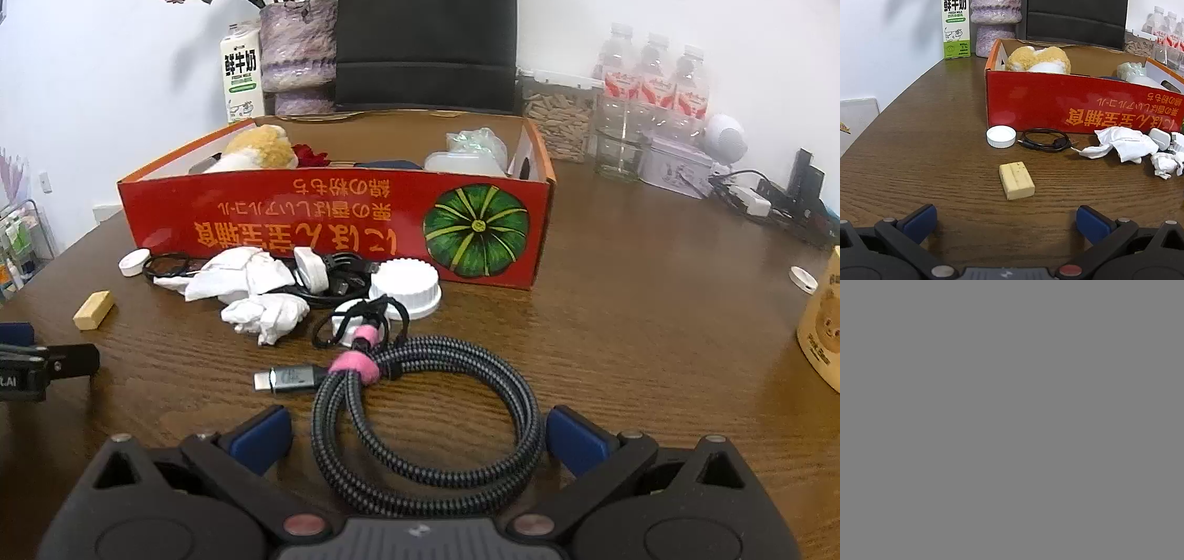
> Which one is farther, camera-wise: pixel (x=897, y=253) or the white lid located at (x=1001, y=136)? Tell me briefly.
The white lid located at (x=1001, y=136), I'd say.
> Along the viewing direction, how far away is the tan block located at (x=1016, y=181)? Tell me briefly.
Estimated at 16.9 cm.
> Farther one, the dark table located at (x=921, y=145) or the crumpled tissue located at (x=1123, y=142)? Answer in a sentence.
It would be the dark table.
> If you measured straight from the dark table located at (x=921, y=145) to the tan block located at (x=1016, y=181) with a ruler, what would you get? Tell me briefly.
Approximately 12.0 cm.
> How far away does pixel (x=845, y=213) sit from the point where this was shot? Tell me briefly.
Estimated at 14.1 cm.
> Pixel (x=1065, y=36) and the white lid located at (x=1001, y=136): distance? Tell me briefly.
Just about 40.6 cm.
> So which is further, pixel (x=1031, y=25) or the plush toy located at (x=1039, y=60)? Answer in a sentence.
Pixel (x=1031, y=25) is more distant.
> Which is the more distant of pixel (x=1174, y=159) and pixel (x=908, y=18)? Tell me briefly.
Pixel (x=908, y=18), by depth.
